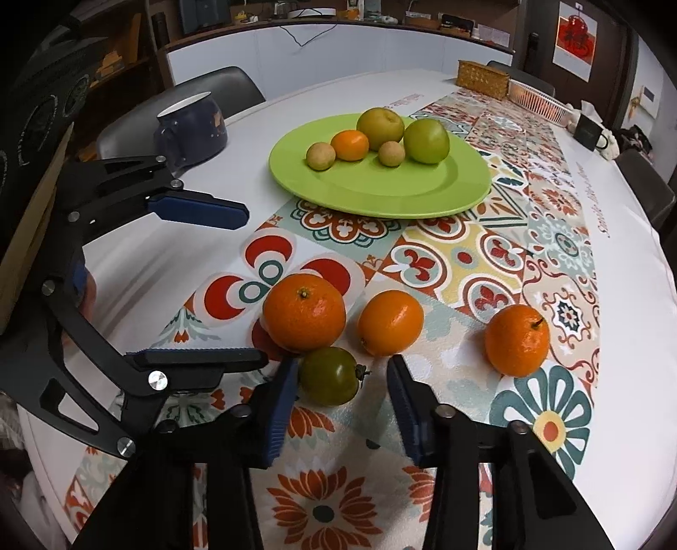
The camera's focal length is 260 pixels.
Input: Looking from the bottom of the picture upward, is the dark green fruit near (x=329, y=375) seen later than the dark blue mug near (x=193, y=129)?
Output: No
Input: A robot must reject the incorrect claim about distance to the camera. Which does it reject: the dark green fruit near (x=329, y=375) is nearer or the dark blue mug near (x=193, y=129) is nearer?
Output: The dark blue mug is nearer
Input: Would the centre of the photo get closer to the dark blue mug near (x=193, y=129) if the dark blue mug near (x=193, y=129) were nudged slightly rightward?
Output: Yes
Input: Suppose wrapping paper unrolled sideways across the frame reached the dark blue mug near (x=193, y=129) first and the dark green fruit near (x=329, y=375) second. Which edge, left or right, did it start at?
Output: Left
